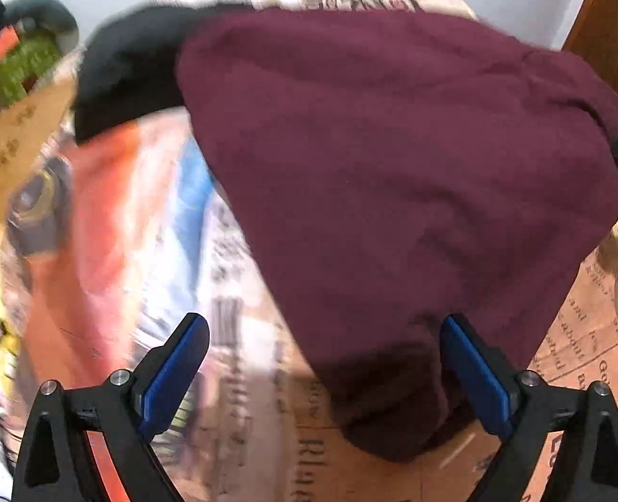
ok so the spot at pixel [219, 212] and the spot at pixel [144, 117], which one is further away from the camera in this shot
The spot at pixel [144, 117].

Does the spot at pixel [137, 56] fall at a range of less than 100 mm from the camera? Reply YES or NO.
NO.

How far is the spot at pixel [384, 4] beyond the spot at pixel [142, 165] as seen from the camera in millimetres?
~196 mm.

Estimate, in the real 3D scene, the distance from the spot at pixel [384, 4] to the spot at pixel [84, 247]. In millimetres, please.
~631 mm.

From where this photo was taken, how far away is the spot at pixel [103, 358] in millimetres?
~152 mm.

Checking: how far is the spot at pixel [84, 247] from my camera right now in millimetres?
~177 mm.

